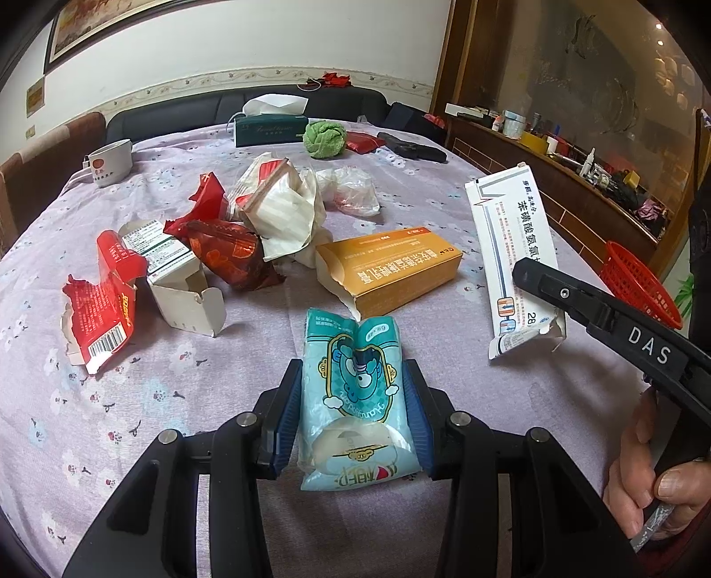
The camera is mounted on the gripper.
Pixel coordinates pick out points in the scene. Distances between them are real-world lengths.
distance between pixel x=191, y=246 and pixel x=494, y=268: 18.7cm
distance between pixel x=483, y=363 and pixel x=444, y=468: 11.2cm
pixel x=278, y=185 to pixel x=211, y=435 dist: 13.2cm
lens-to-pixel x=483, y=363 distance: 15.8cm
pixel x=191, y=246 z-depth: 13.4cm
measured depth of pixel x=278, y=185: 14.5cm
pixel x=211, y=435 z distance from camera: 7.2cm
